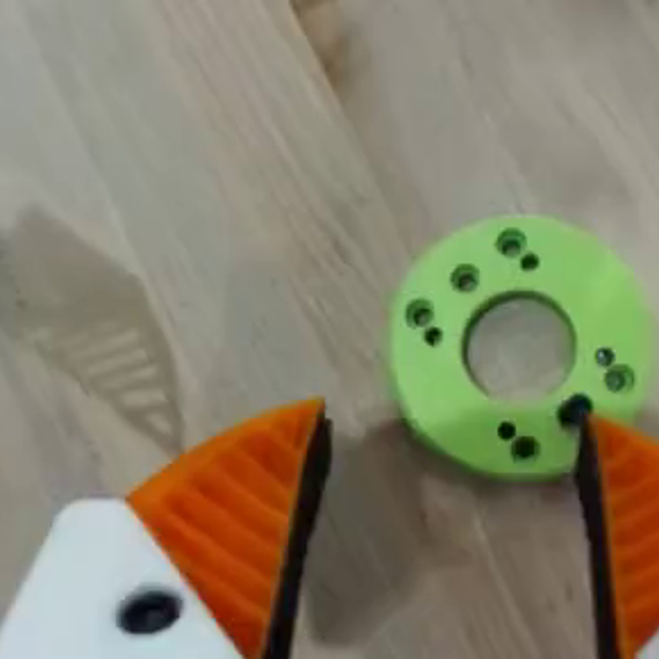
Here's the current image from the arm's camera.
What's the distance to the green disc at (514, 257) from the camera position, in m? Close to 0.276 m.
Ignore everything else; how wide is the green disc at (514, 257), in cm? roughly 8.6 cm
